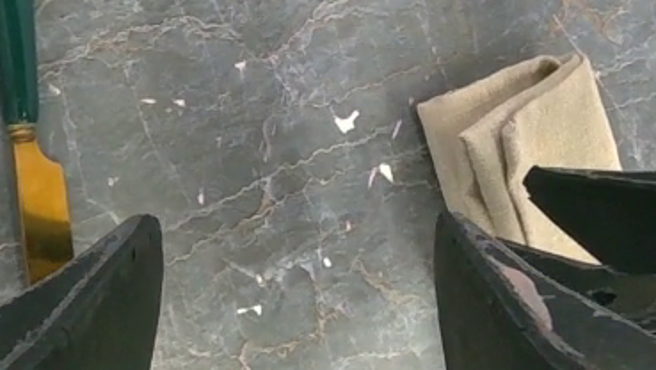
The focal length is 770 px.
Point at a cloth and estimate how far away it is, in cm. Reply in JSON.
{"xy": [516, 121], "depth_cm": 27.5}
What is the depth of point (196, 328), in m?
0.253
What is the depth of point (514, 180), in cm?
27.5
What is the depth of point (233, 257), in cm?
26.1
